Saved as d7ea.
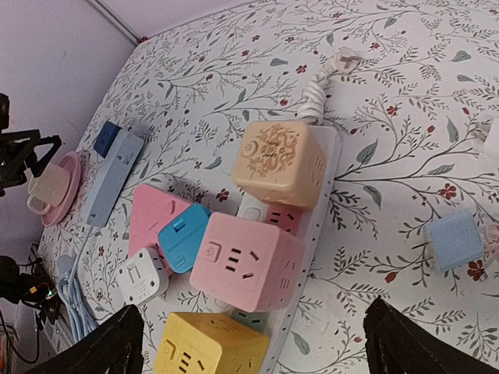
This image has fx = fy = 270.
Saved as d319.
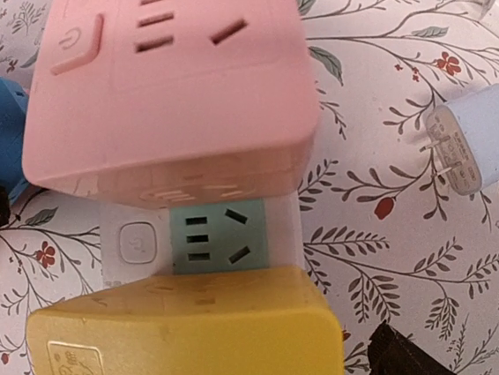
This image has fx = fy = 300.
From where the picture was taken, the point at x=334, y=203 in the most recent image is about 12.9 cm away.
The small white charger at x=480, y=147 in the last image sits 9.9 cm from the camera.
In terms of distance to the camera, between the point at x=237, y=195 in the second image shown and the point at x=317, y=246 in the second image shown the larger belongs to the point at x=317, y=246 in the second image shown.
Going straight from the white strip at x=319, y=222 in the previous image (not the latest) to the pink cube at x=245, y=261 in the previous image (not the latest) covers 9.2 cm.
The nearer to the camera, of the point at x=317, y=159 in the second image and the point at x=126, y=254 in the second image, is the point at x=126, y=254 in the second image.
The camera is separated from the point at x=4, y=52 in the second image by 17.6 cm.
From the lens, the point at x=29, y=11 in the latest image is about 18.1 cm away.
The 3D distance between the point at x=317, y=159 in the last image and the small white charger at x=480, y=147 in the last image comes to 7.4 cm.
